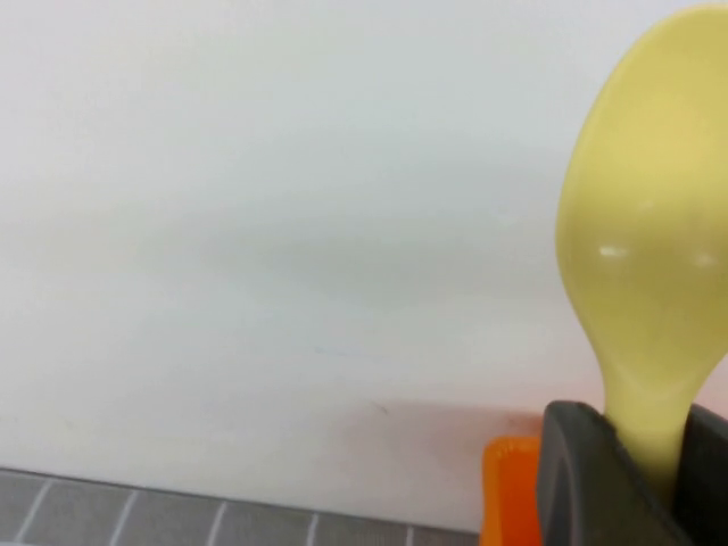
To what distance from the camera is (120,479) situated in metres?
0.386

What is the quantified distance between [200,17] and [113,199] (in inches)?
3.18

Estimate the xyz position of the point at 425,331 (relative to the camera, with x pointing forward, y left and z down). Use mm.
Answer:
(270, -26, 19)

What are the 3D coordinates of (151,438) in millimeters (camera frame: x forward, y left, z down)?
(352, 106, 80)

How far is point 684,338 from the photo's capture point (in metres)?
0.110

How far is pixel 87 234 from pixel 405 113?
5.37 inches

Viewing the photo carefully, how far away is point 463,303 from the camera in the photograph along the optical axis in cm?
25.8

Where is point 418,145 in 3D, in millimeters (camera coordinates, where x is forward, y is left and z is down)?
(220, -19, -44)

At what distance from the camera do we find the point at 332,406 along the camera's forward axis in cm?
31.0

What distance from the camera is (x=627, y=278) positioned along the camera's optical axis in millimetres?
111

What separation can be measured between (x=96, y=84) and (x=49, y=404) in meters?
0.186

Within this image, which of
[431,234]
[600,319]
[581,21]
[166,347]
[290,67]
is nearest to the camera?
[600,319]

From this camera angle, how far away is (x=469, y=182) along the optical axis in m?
0.225

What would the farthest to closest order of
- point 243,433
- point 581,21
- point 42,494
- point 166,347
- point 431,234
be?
point 42,494 → point 243,433 → point 166,347 → point 431,234 → point 581,21

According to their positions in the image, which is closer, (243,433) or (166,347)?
(166,347)

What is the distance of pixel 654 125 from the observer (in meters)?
0.109

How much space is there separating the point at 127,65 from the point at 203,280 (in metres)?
0.087

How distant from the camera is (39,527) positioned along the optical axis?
363mm

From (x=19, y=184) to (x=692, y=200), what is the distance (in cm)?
23.5

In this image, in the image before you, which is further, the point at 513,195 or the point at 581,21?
the point at 513,195

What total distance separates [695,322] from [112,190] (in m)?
0.207

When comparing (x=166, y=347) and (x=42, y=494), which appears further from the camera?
(x=42, y=494)

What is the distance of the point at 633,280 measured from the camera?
11.1cm
